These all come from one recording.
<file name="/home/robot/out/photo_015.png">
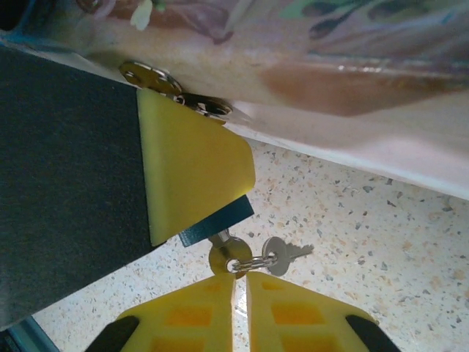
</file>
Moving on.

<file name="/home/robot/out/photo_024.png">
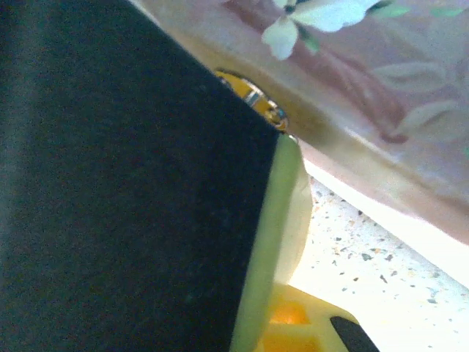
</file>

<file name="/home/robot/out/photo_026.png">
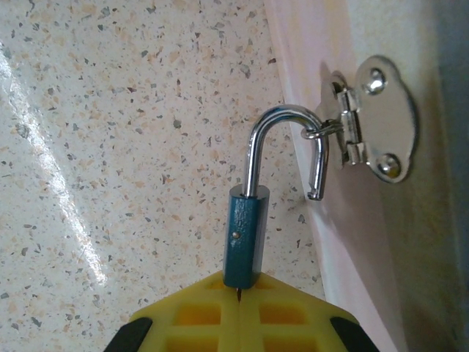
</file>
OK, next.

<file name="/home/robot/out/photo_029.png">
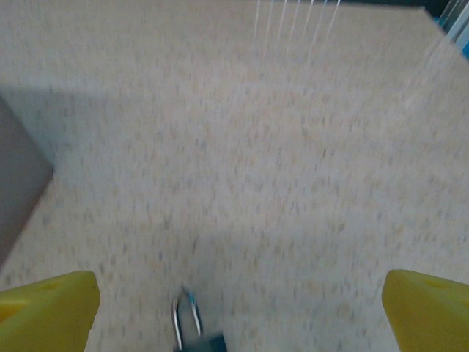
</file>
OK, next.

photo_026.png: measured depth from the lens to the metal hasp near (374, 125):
0.055 m.
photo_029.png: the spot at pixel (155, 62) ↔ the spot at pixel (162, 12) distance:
0.110 m.
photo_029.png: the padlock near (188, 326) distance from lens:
0.147 m.
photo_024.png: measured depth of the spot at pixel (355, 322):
0.061 m.
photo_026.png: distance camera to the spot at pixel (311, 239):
0.137 m.
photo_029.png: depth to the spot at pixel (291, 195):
0.199 m.
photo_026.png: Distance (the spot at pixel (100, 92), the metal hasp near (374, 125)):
0.106 m.
